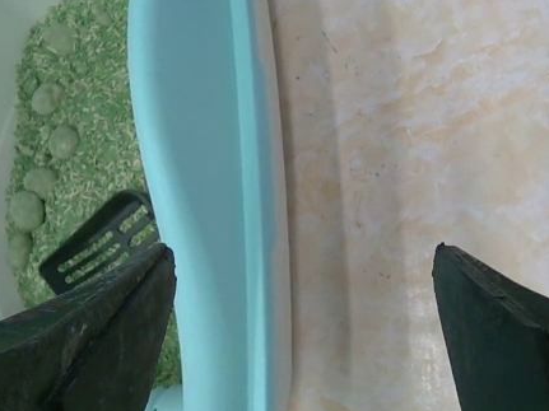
<question>Bucketing x into two bins where bin 0 is the left half, which does the black slotted plastic scoop at (120,230) fall in, column 1 or column 0?</question>
<answer>column 0</answer>
<question>Is the black slotted plastic scoop at (120,230) in the direction the gripper goes when it moves left in the camera image?</question>
<answer>yes</answer>
